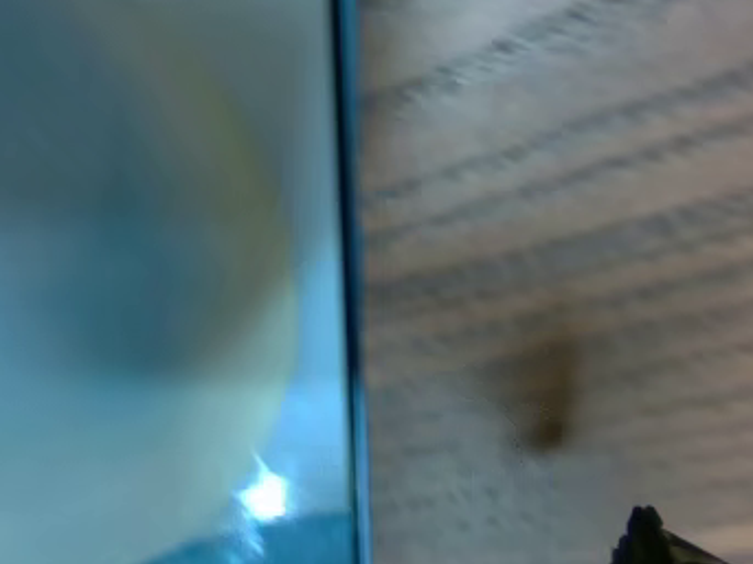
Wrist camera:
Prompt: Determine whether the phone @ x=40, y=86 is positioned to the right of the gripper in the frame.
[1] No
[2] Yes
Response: 1

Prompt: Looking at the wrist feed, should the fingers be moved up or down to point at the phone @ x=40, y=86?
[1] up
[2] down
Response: 1

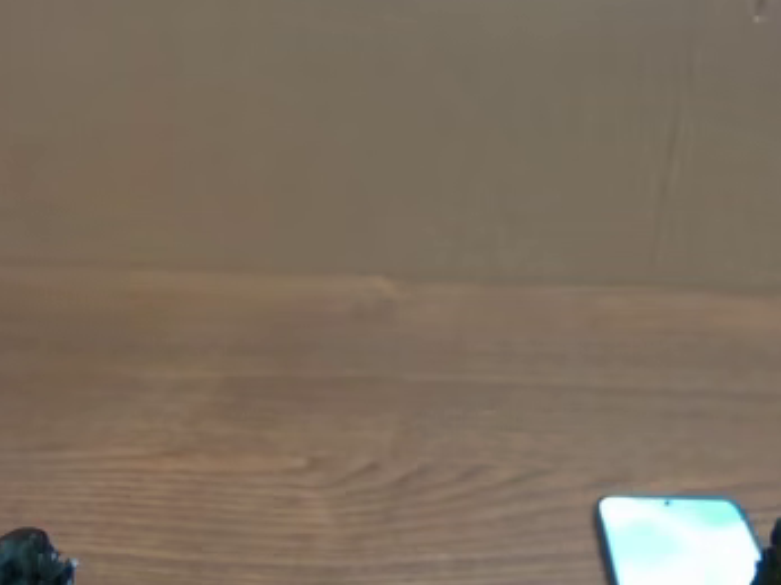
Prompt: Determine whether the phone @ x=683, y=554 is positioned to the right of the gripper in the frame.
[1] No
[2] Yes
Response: 2

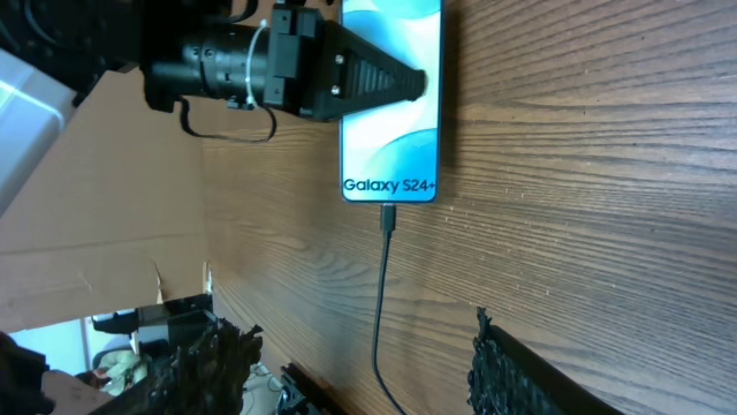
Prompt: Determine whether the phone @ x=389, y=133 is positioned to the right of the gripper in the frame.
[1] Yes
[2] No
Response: 1

